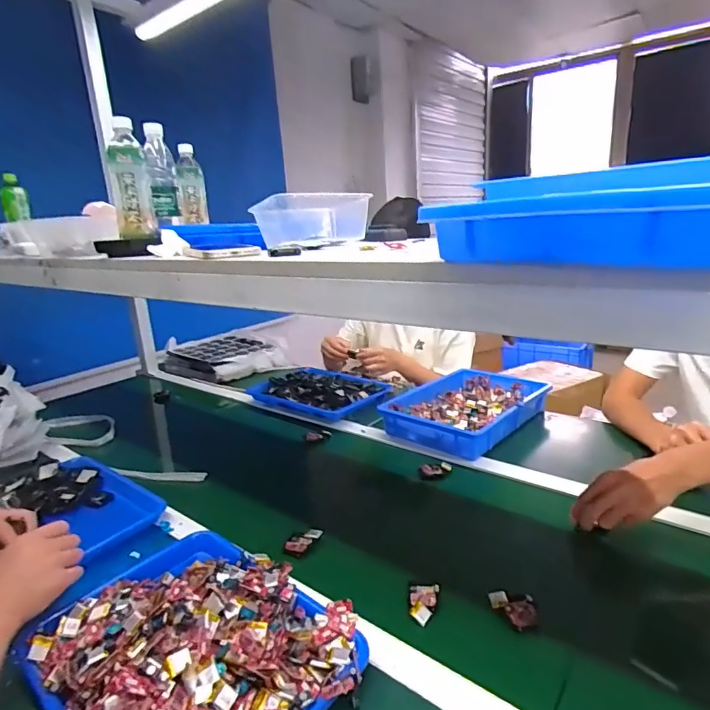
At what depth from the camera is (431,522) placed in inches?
48.88

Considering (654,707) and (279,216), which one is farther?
(279,216)

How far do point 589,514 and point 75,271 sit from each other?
93.6 cm

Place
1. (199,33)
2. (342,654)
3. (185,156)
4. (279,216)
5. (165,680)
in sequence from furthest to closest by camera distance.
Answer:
1. (199,33)
2. (185,156)
3. (279,216)
4. (342,654)
5. (165,680)

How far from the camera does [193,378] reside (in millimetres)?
1397

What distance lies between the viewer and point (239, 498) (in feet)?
2.919

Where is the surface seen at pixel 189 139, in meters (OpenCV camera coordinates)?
(-0.529, -0.690, 1.535)

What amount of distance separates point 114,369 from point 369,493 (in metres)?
1.405

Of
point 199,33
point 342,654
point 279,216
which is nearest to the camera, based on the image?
point 342,654

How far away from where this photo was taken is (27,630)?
0.523 metres

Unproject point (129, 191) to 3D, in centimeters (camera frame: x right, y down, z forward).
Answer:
(-35.5, -25.7, 75.2)

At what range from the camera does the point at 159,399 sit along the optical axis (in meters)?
1.346

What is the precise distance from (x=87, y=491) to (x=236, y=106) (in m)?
1.461

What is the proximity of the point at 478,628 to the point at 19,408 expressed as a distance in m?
0.972

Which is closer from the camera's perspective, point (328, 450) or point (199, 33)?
point (328, 450)

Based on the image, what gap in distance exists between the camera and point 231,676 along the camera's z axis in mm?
449

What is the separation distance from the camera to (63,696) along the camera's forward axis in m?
0.458

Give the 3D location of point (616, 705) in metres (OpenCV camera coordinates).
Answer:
(0.255, 0.342, 0.467)

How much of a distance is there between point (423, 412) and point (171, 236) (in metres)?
0.613

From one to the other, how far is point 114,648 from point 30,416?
0.719 metres

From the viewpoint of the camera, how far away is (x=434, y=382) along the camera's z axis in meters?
1.169

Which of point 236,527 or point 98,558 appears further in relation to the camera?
point 236,527

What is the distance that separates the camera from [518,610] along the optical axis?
1.785ft
